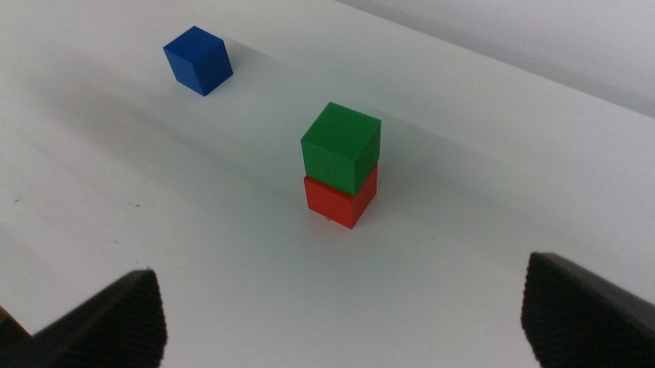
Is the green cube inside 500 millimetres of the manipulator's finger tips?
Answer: yes
